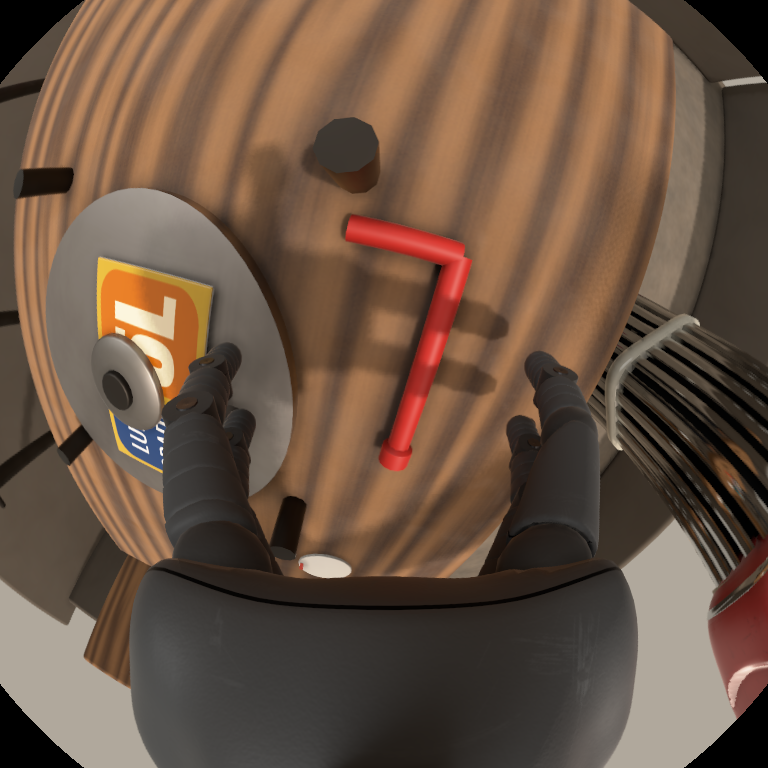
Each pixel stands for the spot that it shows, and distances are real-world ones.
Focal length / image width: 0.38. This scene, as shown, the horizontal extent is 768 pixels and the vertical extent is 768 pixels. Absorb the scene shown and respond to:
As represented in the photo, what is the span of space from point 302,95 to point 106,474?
415mm

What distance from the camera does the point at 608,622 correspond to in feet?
0.07

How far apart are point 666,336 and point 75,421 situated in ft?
2.71

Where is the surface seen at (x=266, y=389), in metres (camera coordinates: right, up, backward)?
(-0.068, -0.003, -0.160)

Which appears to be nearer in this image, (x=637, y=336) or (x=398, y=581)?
(x=398, y=581)

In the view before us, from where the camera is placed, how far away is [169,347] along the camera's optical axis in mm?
140

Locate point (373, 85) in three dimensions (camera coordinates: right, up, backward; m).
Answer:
(-0.005, 0.149, -0.092)

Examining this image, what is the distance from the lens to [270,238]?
5.18 inches

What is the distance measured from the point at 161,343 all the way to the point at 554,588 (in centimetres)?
19.7

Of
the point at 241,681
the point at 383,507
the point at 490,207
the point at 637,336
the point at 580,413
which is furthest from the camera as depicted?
the point at 637,336

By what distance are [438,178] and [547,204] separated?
61 mm

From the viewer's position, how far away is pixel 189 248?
120mm

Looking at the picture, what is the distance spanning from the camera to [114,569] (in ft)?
3.65

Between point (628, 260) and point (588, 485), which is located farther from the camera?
point (628, 260)

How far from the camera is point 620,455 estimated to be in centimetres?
123.1

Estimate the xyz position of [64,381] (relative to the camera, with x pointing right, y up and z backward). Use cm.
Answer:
(-29.9, 0.2, -15.7)

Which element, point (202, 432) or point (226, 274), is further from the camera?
point (226, 274)

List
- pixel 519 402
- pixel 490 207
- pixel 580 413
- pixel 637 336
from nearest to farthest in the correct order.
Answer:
pixel 580 413 < pixel 490 207 < pixel 519 402 < pixel 637 336

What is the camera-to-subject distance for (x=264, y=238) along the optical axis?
0.431 ft

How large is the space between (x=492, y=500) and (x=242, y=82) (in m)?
0.34

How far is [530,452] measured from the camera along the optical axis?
0.376ft

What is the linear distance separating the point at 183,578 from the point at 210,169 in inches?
7.00

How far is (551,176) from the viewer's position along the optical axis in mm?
112
